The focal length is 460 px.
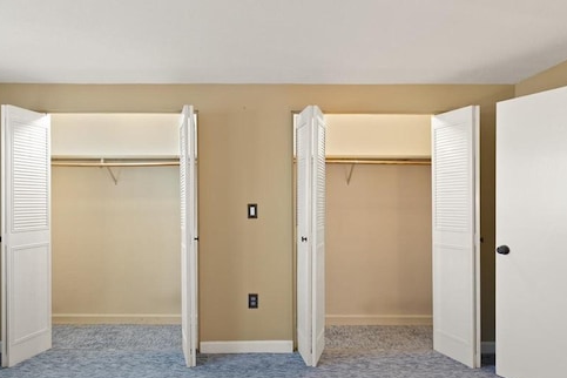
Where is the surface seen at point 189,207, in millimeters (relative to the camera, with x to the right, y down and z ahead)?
(-707, 138, 3458)

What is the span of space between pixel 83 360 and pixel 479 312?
3116 mm

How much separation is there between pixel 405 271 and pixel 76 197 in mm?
3548

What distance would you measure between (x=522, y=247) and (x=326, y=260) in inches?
79.8

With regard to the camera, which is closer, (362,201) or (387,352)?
(387,352)

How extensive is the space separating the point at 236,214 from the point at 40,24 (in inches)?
79.9

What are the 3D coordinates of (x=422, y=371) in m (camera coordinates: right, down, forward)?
(1.03, 1.36, 3.46)

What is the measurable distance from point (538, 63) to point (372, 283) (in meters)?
2.51

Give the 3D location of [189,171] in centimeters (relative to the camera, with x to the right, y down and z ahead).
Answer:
(-71, -13, 346)

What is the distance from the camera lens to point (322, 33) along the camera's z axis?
9.46ft

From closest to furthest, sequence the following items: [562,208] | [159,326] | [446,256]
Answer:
[562,208], [446,256], [159,326]

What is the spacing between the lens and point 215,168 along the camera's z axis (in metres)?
3.98

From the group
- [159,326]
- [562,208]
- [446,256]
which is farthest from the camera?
[159,326]

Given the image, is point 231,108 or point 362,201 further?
point 362,201

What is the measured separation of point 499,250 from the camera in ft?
11.2

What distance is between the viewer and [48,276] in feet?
12.8

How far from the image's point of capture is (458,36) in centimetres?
299

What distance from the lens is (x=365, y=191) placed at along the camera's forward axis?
16.1 feet

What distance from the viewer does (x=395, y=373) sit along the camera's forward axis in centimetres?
340

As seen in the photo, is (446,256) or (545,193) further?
(446,256)

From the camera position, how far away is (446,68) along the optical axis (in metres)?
3.68

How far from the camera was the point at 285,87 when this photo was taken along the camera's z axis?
405cm

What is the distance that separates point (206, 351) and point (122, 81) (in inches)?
94.2
